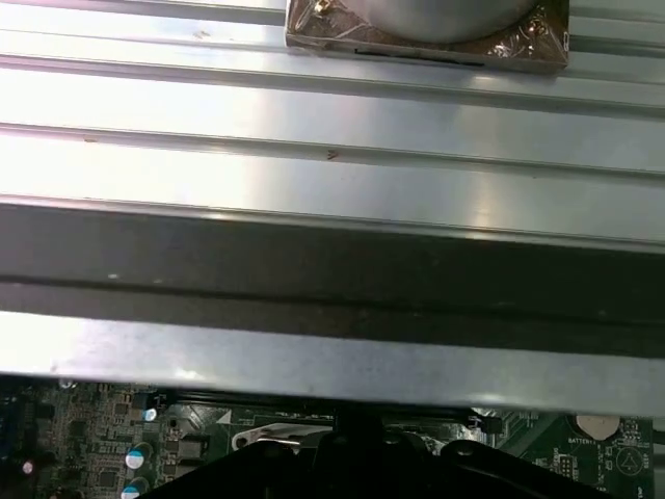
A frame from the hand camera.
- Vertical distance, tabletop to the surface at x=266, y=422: 3 centimeters
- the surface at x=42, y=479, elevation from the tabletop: 3 centimeters
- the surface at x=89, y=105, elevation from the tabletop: 0 centimeters
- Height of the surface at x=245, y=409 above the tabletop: 3 centimeters
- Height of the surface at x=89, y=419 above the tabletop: 3 centimeters
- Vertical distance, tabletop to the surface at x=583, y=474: 3 centimeters
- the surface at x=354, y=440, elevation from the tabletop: 10 centimeters
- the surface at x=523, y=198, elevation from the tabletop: 0 centimeters
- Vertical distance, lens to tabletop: 22 centimeters
